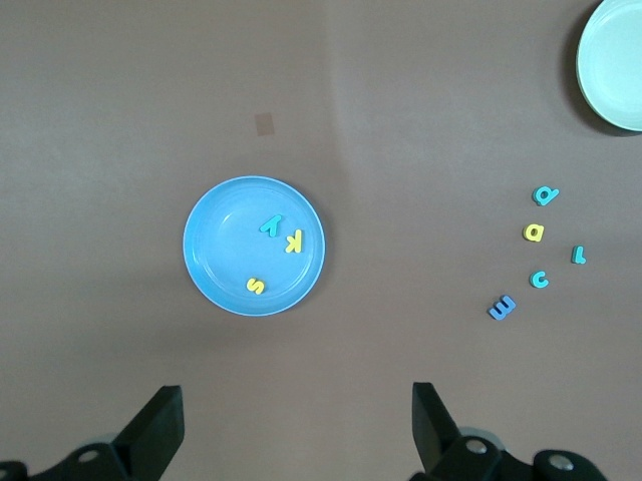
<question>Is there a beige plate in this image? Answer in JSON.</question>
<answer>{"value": false}</answer>
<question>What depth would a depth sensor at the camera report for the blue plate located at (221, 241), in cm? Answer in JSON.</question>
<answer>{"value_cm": 56.0}</answer>
